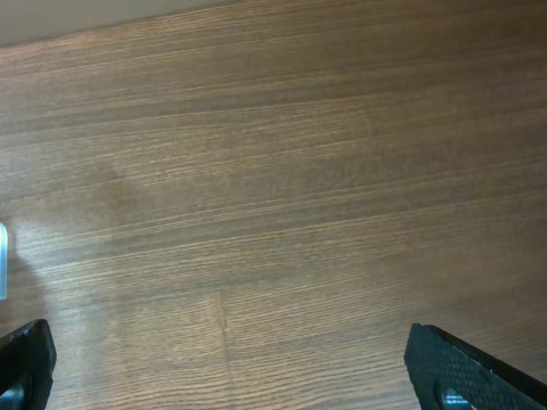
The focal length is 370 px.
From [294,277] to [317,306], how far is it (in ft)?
0.100

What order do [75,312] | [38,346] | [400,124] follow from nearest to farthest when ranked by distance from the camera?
[38,346]
[75,312]
[400,124]

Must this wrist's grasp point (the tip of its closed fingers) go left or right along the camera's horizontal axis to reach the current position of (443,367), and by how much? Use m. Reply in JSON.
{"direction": "right", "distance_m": 0.046}

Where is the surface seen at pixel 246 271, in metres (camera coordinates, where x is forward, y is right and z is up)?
(0.316, -0.024, -0.057)

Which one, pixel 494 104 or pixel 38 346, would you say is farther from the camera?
pixel 494 104

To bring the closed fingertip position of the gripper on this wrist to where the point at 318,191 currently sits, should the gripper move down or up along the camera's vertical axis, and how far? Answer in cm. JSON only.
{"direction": "up", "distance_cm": 4.6}

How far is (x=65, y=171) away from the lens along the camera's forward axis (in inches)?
12.77

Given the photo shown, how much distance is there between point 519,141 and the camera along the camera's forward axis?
1.230 ft

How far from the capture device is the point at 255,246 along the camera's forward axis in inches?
12.70

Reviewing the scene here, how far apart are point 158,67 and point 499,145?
0.341 m

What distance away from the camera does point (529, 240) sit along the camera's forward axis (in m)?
0.347

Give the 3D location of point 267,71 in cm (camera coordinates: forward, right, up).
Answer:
(37.3, -0.7, 13.5)

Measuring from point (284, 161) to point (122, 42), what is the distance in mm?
210

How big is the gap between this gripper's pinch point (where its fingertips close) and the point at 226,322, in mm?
220

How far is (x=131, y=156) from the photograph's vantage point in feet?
1.097

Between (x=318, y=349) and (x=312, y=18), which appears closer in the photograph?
(x=318, y=349)

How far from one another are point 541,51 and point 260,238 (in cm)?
35.5

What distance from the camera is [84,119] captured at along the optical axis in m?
0.340

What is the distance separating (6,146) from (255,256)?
257mm

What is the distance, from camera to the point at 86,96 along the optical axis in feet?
1.138

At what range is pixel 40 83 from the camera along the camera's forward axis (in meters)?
0.346

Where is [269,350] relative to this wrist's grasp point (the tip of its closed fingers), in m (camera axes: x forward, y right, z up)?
(0.206, 0.005, -0.083)

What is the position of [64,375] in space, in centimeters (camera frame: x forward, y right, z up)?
(27.9, -16.7, -13.6)

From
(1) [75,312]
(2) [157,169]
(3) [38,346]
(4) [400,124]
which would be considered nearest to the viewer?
(3) [38,346]

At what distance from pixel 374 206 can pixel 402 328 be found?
0.105m

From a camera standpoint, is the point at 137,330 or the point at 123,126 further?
the point at 123,126

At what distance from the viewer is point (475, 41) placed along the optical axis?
40.4 centimetres
